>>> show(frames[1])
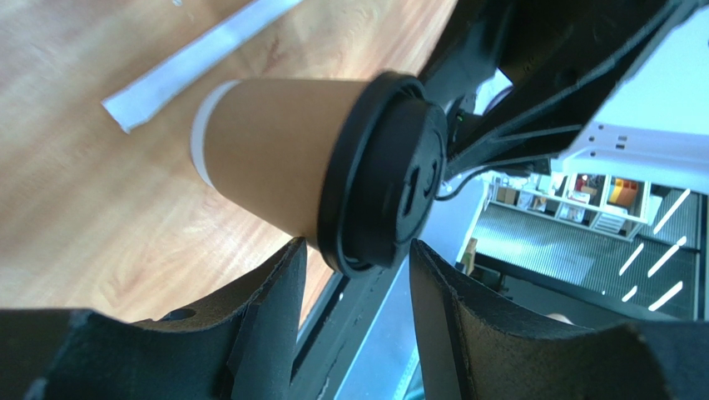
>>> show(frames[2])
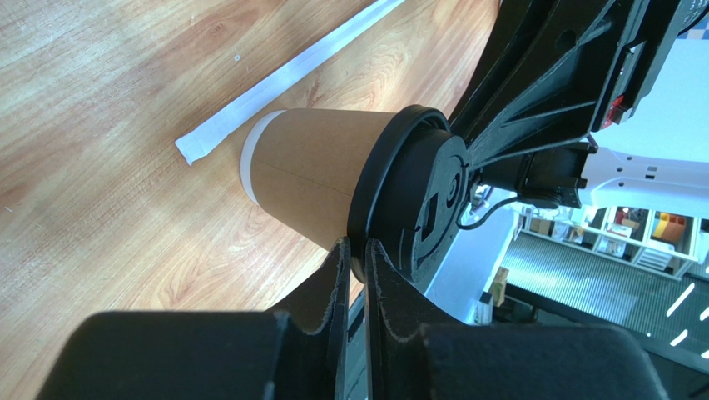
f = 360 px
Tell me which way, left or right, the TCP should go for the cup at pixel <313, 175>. Left.
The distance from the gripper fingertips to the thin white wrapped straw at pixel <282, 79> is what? 11.0cm.
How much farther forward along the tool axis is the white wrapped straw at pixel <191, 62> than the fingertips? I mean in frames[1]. 6.8cm.
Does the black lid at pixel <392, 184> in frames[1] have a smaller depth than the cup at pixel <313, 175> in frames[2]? Yes.
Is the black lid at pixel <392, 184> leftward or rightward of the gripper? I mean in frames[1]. Right.
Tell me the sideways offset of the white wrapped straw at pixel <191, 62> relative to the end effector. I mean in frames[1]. 7.5cm left.
